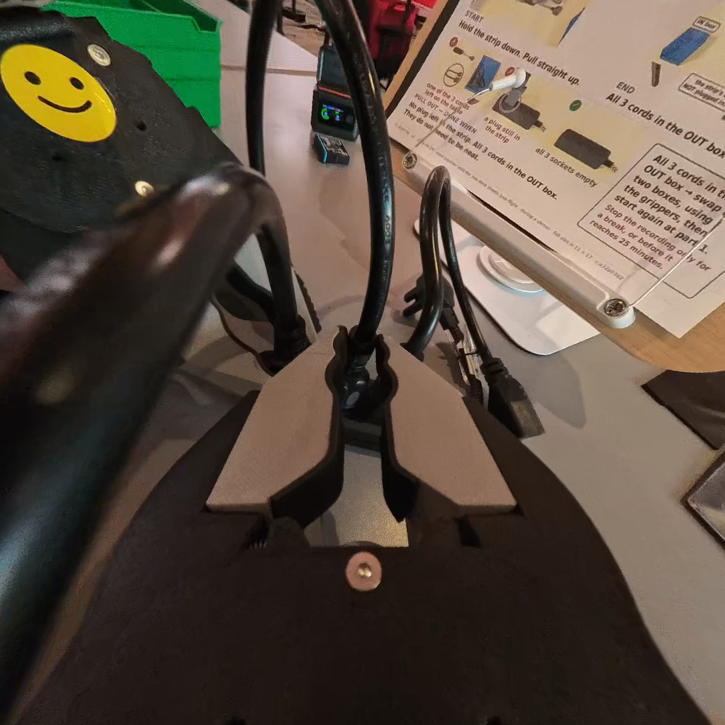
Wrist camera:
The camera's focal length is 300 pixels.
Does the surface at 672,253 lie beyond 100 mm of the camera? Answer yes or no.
yes
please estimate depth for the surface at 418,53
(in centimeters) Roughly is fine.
26 cm
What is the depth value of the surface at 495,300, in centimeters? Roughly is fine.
32 cm
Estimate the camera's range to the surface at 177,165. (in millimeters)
118 mm
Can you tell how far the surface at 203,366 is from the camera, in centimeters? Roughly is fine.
13 cm
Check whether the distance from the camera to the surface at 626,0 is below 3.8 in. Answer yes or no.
no
